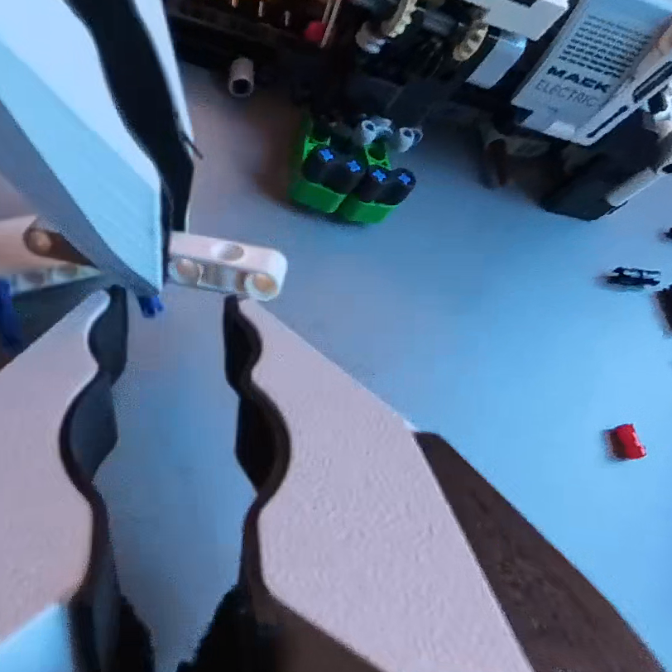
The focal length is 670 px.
In this picture, how far from the camera is the point at (x=493, y=551)? Tell me briefly.
Answer:
That's 8.1 centimetres.
Work out how far the half-built truck at pixel (x=507, y=5) is from the camera's viewpoint. Tell me briefly.
Answer:
Depth: 17.4 centimetres.
Would you say the green block at pixel (x=320, y=198) sits under 35 centimetres away from the camera? Return a boolean.
Answer:
true
distance from the half-built truck at pixel (x=507, y=5) to the point at (x=493, y=551)? Tell me briefly.
Answer:
About 13.9 centimetres.
What distance separates the point at (x=297, y=94) from the camera? Tell me briefly.
Answer:
Around 19.4 centimetres.
Distance of the point at (x=96, y=39) from the lens? Tell me briefly.
Answer:
Estimated at 11.7 centimetres.
Say the depth of the point at (x=39, y=514). Tell me briefly.
Answer:
7.4 centimetres from the camera.
need distance the point at (x=297, y=94) to the green block at pixel (x=320, y=198)
Tell me briefly.
Answer:
3.1 centimetres
